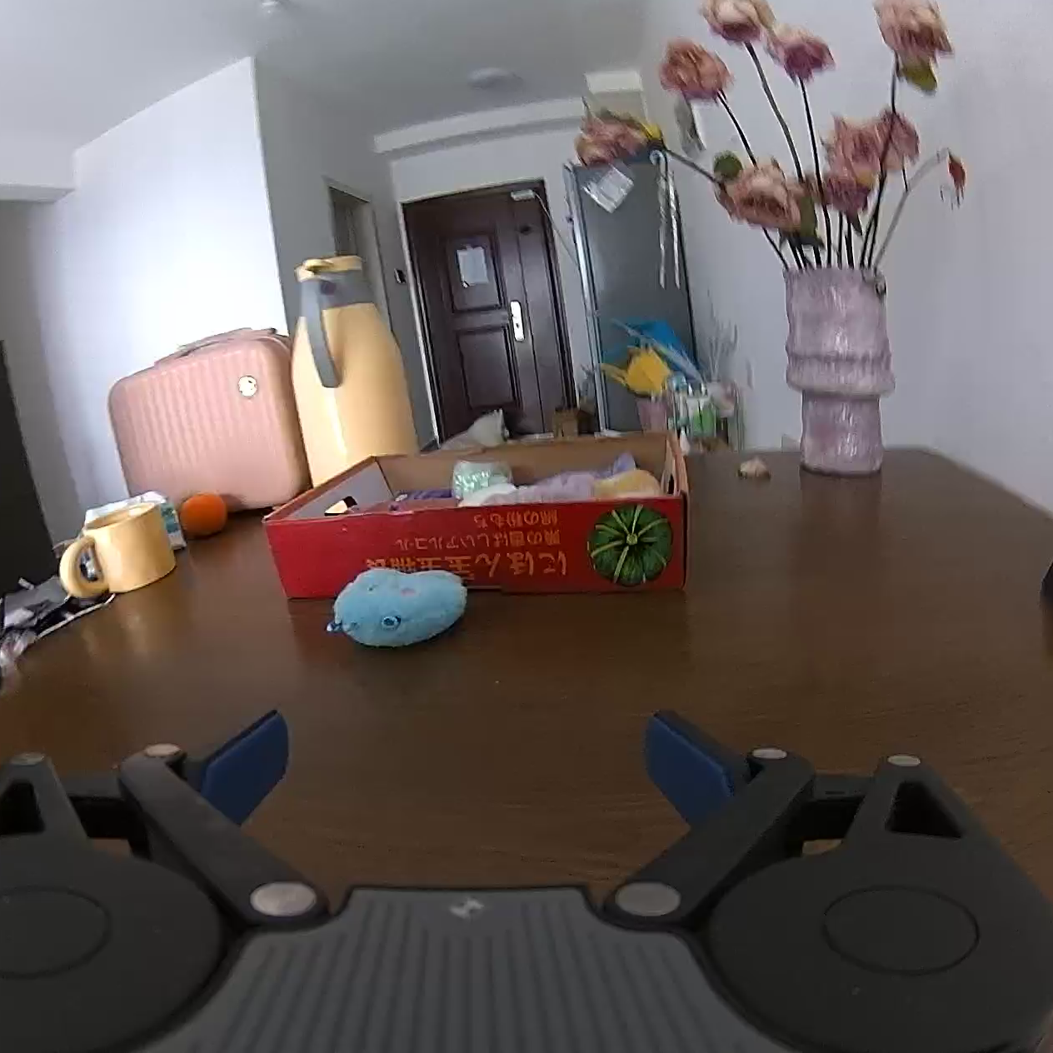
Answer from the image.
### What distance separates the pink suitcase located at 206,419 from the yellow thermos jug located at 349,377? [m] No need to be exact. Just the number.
0.24

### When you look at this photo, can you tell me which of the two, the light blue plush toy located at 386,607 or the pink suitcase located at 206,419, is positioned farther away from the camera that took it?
pink suitcase

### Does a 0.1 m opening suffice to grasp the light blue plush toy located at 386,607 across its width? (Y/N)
Y

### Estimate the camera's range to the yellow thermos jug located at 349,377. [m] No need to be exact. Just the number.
0.68

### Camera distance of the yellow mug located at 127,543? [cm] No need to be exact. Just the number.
60

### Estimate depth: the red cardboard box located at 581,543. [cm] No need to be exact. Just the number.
42

